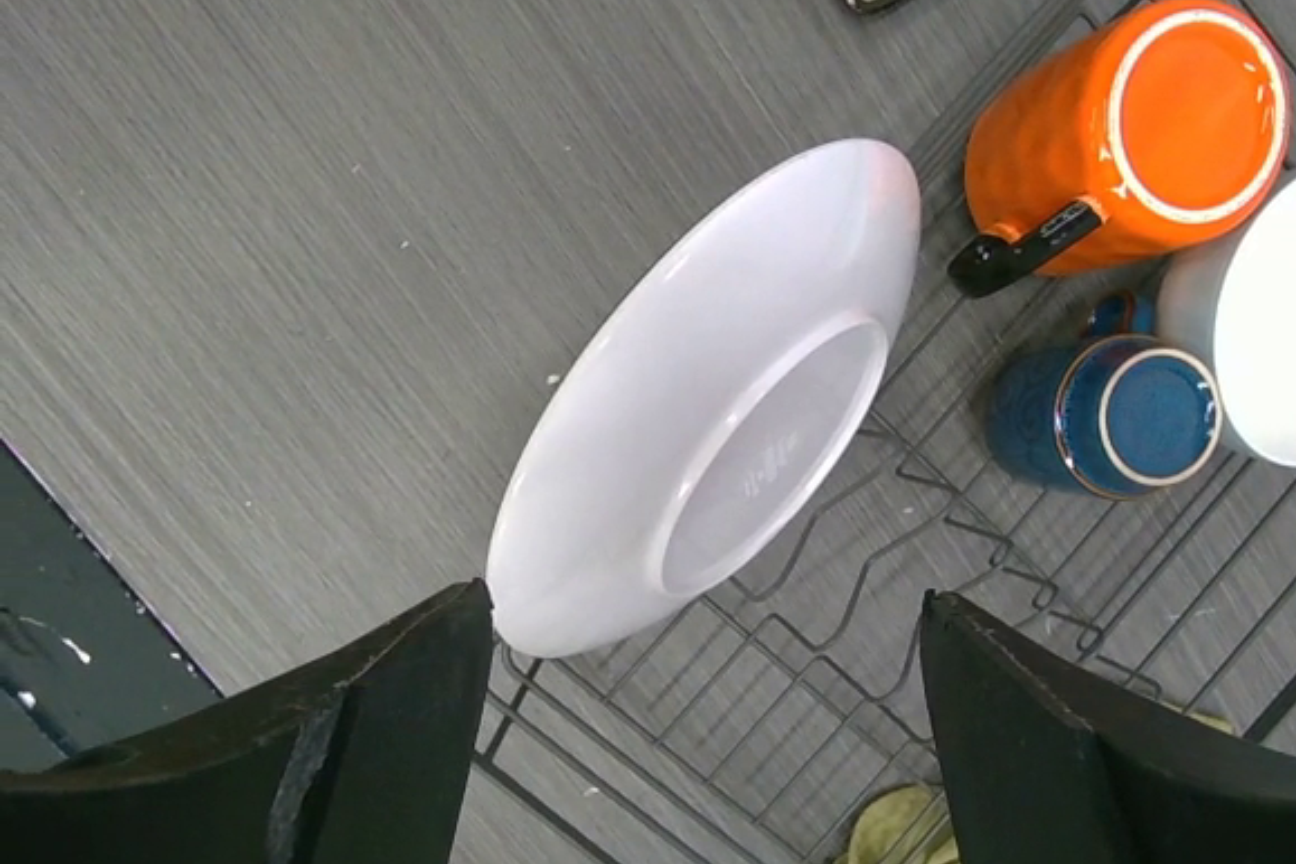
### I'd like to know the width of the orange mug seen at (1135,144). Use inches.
Probably around 3.1 inches.

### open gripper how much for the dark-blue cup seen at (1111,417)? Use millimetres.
About 60 millimetres, judging by the image.

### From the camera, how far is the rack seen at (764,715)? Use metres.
I'd say 0.402 metres.

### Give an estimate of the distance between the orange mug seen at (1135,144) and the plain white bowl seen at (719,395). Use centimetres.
About 18.2 centimetres apart.

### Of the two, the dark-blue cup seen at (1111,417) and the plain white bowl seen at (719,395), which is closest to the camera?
The plain white bowl.

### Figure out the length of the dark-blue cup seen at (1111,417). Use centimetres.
My estimate is 8.8 centimetres.

